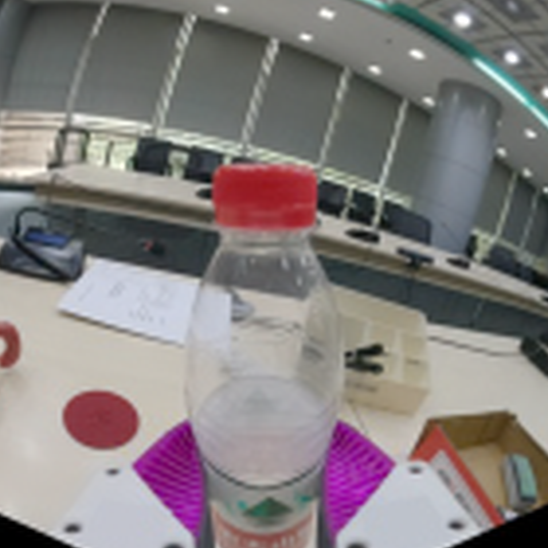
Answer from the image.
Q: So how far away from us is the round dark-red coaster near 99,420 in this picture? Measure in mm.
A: 314 mm.
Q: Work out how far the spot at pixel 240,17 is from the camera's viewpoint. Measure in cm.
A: Close to 367.0 cm.
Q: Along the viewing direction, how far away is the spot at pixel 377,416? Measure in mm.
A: Approximately 466 mm.
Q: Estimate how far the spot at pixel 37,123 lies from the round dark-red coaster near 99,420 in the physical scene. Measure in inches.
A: Around 201.8 in, point to point.
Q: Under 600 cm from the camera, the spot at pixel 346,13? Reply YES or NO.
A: YES
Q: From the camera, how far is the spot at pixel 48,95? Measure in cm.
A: Maybe 352.6 cm.
